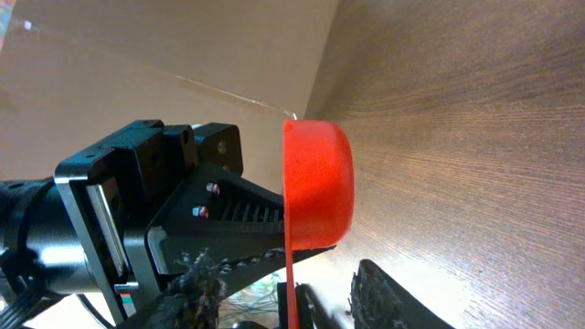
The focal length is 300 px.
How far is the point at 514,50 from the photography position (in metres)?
0.262

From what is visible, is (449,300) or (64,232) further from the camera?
(449,300)

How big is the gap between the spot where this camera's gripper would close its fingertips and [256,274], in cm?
4.1

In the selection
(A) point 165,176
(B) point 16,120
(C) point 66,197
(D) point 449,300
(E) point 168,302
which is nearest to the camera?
(E) point 168,302

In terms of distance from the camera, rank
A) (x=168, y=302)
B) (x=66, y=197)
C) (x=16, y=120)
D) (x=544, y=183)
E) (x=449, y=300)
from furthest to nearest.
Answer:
(x=16, y=120)
(x=449, y=300)
(x=544, y=183)
(x=66, y=197)
(x=168, y=302)

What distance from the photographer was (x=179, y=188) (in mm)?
137

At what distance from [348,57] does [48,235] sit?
643 mm

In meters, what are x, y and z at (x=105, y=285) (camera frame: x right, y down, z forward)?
(-0.075, 0.049, 0.119)

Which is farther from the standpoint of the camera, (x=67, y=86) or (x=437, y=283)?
(x=67, y=86)

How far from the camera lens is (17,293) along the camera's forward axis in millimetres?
125

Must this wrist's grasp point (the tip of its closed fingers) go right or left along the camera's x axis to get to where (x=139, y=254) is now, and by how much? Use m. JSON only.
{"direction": "left", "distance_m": 0.057}

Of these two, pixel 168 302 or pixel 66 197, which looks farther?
pixel 66 197

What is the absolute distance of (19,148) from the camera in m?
0.712

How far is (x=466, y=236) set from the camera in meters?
0.257

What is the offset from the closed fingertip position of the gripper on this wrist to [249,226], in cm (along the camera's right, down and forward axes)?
(-1.7, -0.9, 3.1)

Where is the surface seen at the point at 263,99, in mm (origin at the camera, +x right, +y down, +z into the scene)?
(-75, -185, 846)

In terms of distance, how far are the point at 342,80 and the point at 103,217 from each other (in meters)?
0.612

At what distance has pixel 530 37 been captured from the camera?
251 mm

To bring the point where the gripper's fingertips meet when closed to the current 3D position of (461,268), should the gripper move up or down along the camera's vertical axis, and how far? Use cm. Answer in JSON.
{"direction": "down", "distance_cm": 5.5}

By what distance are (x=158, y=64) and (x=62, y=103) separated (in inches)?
9.82

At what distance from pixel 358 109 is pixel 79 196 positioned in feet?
1.606

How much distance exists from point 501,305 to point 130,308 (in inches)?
9.55

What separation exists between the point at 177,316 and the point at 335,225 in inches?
2.55

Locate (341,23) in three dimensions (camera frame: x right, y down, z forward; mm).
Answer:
(137, -375, 786)

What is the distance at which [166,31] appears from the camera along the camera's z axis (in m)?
0.764

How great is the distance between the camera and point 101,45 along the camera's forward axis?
0.732 metres

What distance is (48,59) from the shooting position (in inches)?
27.81
